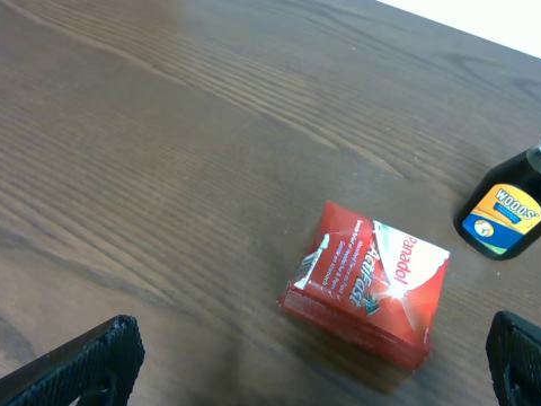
The dark bottle near <514, 208> or the red box near <364, 288>: which one is nearer the fingertips? -> red box
